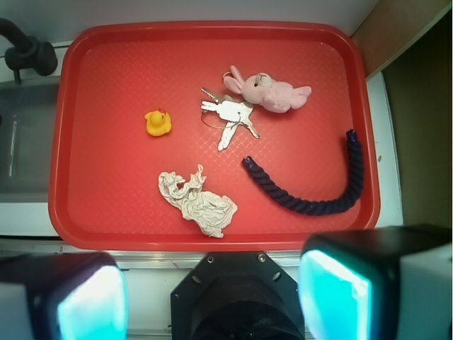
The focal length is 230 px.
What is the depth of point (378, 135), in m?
0.317
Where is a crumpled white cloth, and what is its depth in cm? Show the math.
Position in the image: (198, 202)
Edge pixels: (173, 172), (225, 226)
Apparent size = √((225 − 173)² + (226 − 172)²) = 75 px
Real size ≈ 8.8 cm
Distance from the camera = focal length × real size ÷ apparent size = 230 × 8.8 ÷ 75 = 27.0 cm
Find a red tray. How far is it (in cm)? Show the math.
Position in the image: (92, 212)
Edge pixels: (54, 136), (371, 136)
Apparent size = 371 − 54 = 317 px
Real size ≈ 40.0 cm
Distance from the camera = focal length × real size ÷ apparent size = 230 × 40.0 ÷ 317 = 29.0 cm
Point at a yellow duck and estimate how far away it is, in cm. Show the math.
Position in the image: (158, 122)
Edge pixels: (146, 125), (171, 120)
Apparent size = √((171 − 146)² + (125 − 120)²) = 25 px
Real size ≈ 3.2 cm
Distance from the camera = focal length × real size ÷ apparent size = 230 × 3.2 ÷ 25 = 29.4 cm
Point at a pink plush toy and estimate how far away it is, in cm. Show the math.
Position in the image: (272, 91)
Edge pixels: (223, 78), (304, 103)
Apparent size = √((304 − 223)² + (103 − 78)²) = 85 px
Real size ≈ 10.3 cm
Distance from the camera = focal length × real size ÷ apparent size = 230 × 10.3 ÷ 85 = 27.9 cm
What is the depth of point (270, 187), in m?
0.281
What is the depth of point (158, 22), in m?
0.307
